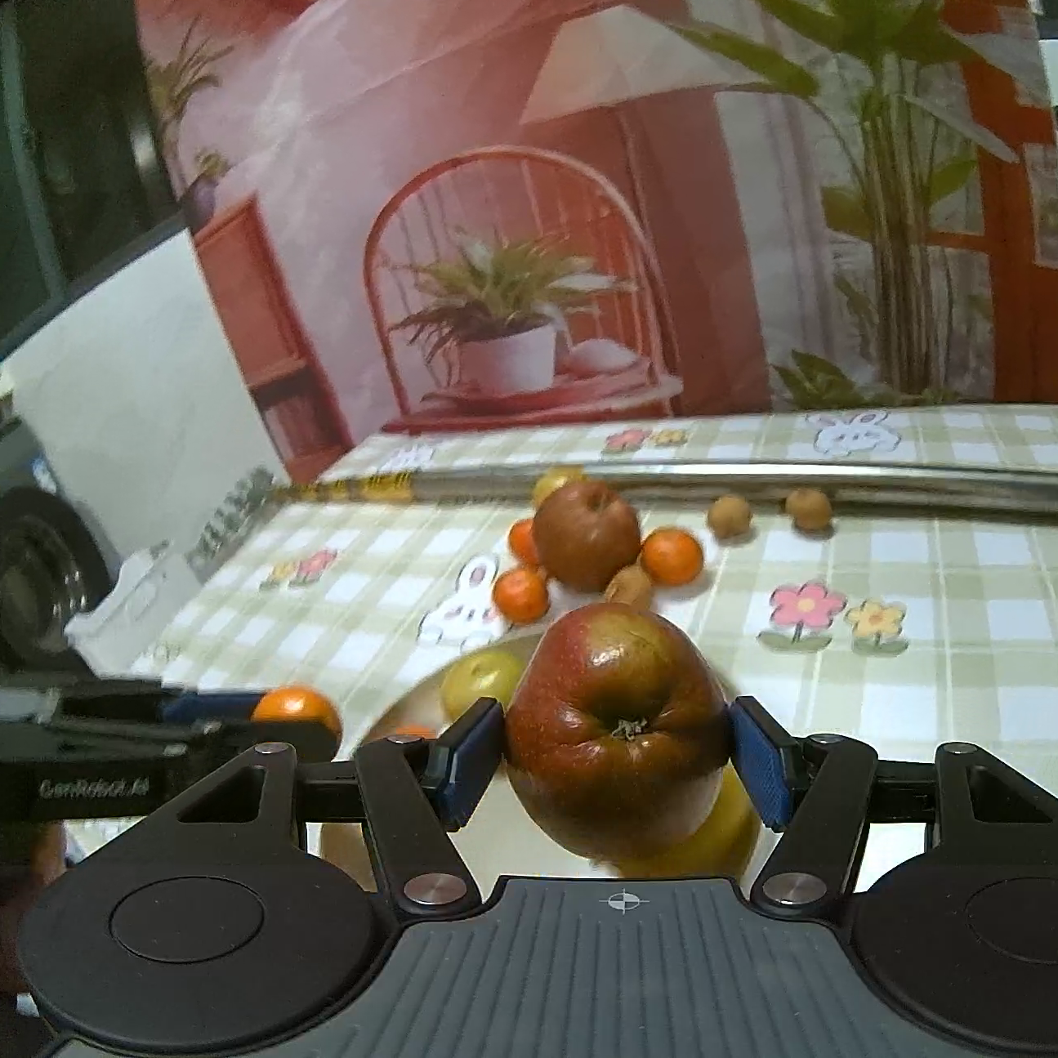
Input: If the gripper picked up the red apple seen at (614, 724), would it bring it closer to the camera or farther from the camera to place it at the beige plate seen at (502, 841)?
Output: Farther
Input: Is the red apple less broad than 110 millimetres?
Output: Yes
